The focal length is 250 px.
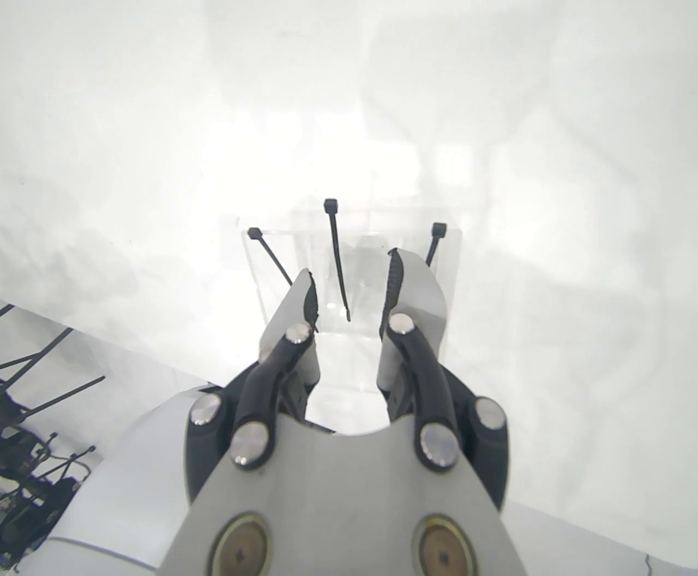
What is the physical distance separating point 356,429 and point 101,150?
28.6 cm

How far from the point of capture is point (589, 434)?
0.167 metres

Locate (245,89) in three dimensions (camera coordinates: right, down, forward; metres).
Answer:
(-0.058, -0.088, 0.118)

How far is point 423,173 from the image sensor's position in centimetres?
11.8

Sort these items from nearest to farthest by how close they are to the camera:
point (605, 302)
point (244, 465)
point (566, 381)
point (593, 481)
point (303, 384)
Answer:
point (244, 465)
point (303, 384)
point (605, 302)
point (566, 381)
point (593, 481)

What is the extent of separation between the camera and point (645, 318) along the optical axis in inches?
5.08

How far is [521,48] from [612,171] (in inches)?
2.50

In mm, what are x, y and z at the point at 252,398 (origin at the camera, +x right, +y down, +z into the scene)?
(-32, 37, 70)

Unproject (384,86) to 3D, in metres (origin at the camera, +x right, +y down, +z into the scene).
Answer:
(0.009, -0.080, 0.105)

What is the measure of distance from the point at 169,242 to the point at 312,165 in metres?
0.128

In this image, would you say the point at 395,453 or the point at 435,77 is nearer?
the point at 395,453

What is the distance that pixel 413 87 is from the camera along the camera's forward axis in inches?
4.10

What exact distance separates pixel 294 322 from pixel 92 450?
4396 mm

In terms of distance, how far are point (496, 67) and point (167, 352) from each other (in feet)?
1.057

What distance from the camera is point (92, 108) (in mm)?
143

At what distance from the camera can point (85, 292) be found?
230 millimetres

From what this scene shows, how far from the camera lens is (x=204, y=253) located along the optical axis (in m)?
0.171

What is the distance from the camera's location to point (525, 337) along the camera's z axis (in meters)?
0.151

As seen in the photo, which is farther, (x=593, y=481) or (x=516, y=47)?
(x=593, y=481)

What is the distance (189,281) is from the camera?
18.7cm

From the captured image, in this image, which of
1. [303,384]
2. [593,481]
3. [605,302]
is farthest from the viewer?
[593,481]

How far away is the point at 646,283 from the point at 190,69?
9.87 inches

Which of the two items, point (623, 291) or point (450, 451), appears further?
point (623, 291)
